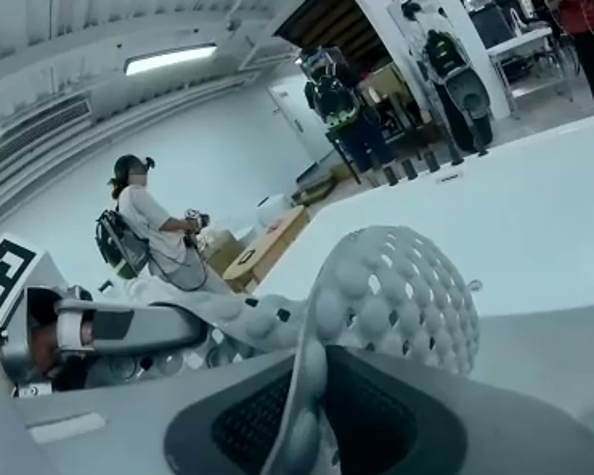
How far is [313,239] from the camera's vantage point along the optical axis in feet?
3.784

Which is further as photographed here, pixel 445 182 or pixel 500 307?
pixel 445 182

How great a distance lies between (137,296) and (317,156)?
421.1 cm

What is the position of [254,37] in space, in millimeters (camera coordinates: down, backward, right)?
(-2988, -3030, -719)

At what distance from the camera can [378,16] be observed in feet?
7.687

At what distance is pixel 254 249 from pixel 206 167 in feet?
6.810

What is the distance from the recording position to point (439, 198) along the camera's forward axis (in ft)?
2.564

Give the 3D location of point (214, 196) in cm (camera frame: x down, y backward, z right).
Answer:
(-60.2, -354.8, -123.7)

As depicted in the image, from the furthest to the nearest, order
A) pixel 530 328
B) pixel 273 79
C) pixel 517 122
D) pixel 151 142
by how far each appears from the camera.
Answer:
pixel 273 79 > pixel 151 142 > pixel 517 122 > pixel 530 328

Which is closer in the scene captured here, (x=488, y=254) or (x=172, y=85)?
(x=488, y=254)

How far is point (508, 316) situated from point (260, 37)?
4.161 m

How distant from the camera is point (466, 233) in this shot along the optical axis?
59.3cm

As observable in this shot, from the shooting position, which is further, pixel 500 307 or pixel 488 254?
pixel 488 254

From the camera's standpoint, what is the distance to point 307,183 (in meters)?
4.345

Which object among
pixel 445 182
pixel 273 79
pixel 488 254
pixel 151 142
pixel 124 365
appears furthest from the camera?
pixel 273 79

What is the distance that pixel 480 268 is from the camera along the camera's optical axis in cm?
47.1

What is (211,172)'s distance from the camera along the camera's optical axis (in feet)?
11.669

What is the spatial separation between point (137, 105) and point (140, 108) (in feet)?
1.634

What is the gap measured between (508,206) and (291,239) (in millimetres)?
1657

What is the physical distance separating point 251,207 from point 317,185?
1.148 meters

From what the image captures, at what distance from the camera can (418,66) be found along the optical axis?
8.292ft

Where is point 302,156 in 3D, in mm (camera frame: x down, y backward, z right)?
(-1667, -4840, 96)

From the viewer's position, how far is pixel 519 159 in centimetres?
59.1
